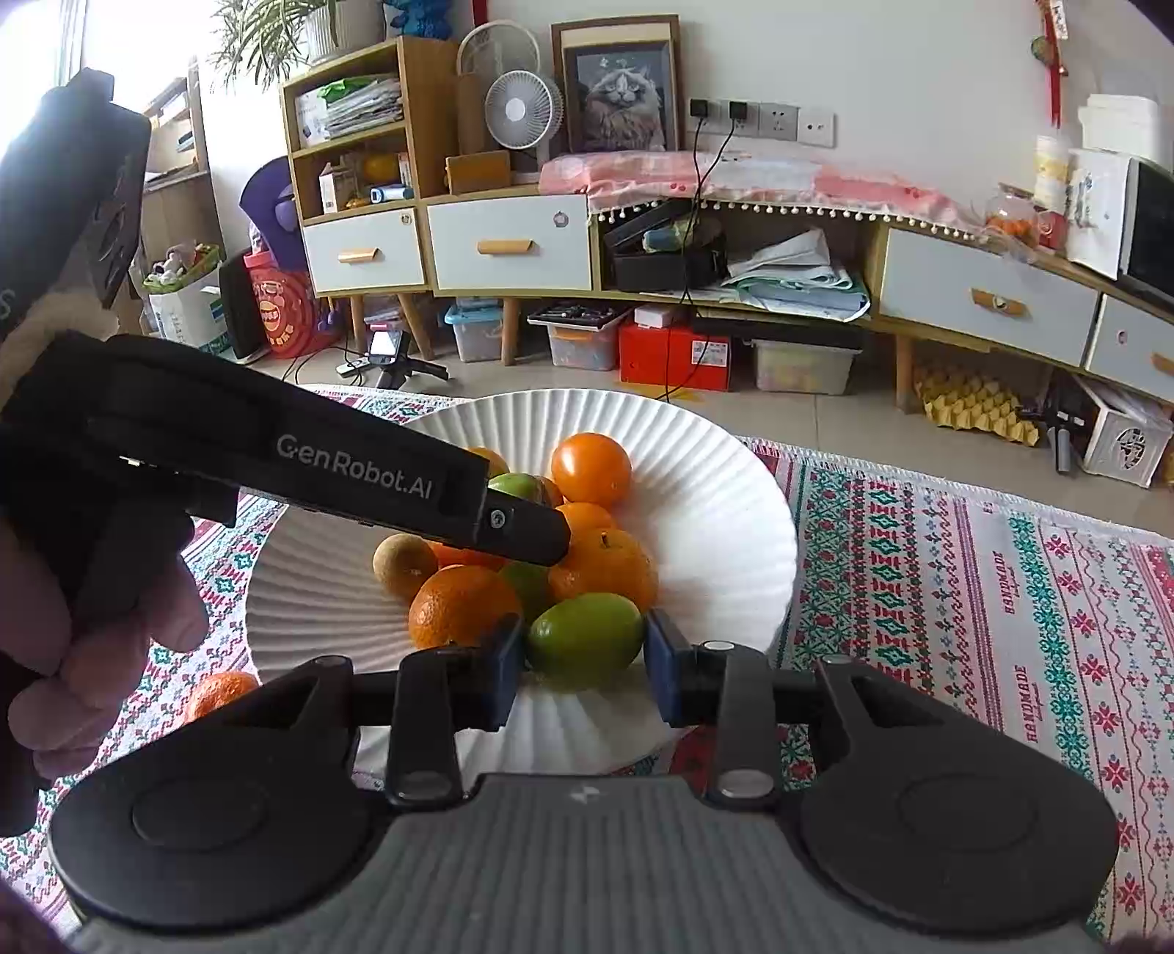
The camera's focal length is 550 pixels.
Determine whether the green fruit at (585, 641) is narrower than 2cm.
Nope.
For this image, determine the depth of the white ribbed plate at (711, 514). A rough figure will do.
21cm.
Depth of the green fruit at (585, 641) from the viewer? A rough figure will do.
13cm.
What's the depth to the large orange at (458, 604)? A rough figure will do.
16cm.
